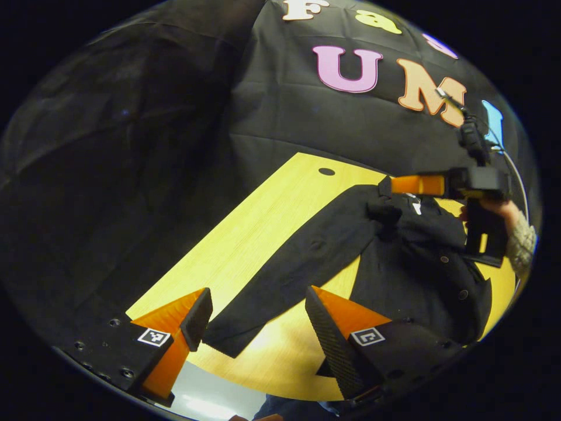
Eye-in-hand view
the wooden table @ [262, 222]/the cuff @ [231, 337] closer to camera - The cuff
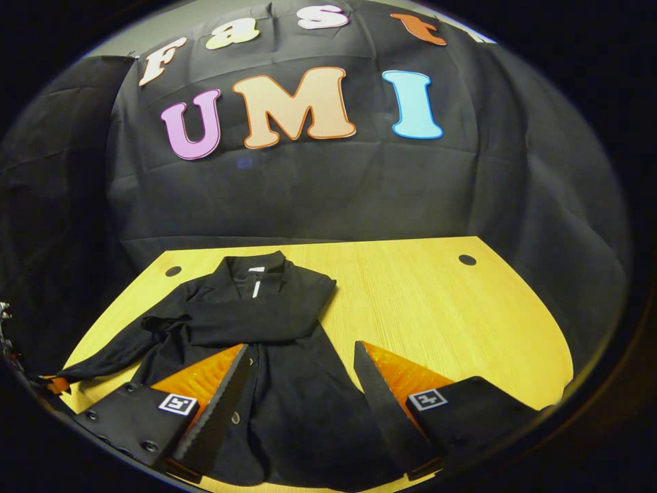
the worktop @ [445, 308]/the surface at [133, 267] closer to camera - The worktop @ [445, 308]
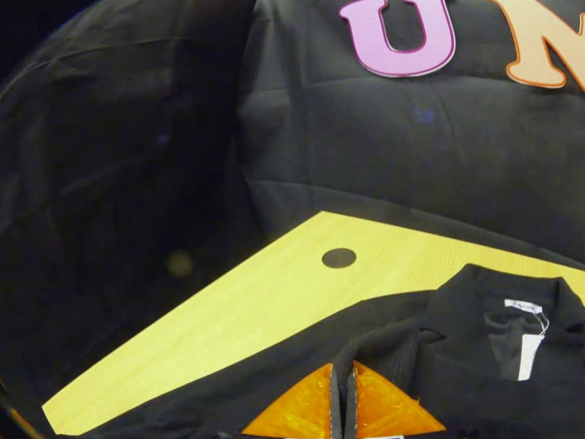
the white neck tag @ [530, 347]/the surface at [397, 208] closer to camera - The white neck tag @ [530, 347]
